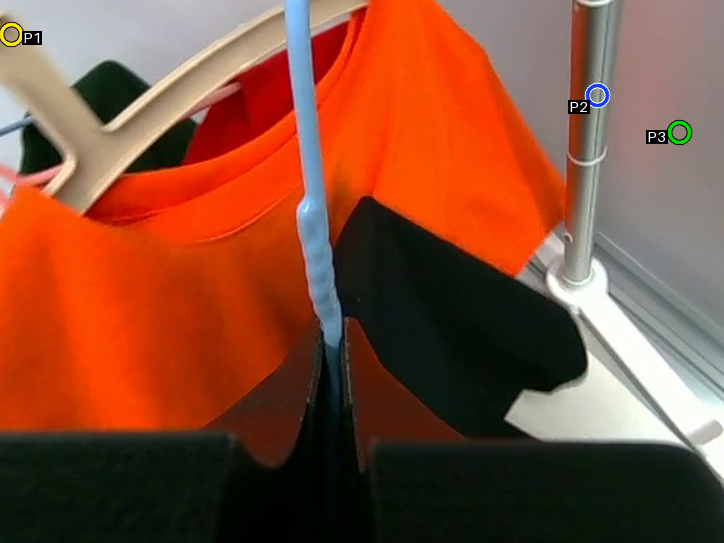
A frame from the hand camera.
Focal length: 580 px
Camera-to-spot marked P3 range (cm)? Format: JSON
{"value_cm": 40.3}
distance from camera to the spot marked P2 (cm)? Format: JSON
{"value_cm": 30.9}
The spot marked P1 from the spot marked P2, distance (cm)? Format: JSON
{"value_cm": 27.3}
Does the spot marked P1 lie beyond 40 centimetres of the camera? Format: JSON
{"value": false}
